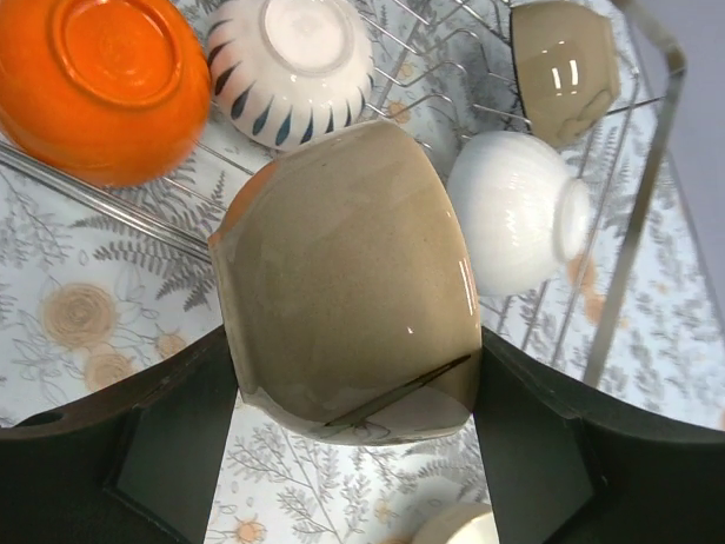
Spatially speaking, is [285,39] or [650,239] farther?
[650,239]

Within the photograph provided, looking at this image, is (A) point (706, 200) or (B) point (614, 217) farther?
(A) point (706, 200)

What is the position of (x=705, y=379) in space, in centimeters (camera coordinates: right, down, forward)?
(39.0, 12.2, 52.3)

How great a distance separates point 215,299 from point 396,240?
224 mm

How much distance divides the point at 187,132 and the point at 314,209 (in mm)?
165

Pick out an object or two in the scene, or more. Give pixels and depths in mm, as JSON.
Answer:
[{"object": "tan bowl", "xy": [346, 246], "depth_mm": 121}]

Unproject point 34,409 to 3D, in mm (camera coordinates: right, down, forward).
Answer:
(-194, 81, 268)

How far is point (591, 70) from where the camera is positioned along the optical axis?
308 millimetres

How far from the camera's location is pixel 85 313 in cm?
28.2

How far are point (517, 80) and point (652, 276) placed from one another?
0.309m

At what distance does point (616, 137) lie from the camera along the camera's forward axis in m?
0.488

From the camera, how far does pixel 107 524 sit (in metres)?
0.070

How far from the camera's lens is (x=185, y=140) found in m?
0.258

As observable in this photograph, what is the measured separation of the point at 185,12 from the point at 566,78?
0.867ft

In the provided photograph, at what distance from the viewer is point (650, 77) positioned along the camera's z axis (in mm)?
529

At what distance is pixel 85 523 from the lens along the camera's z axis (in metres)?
0.065

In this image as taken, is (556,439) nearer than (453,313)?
Yes

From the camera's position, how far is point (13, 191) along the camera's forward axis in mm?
271
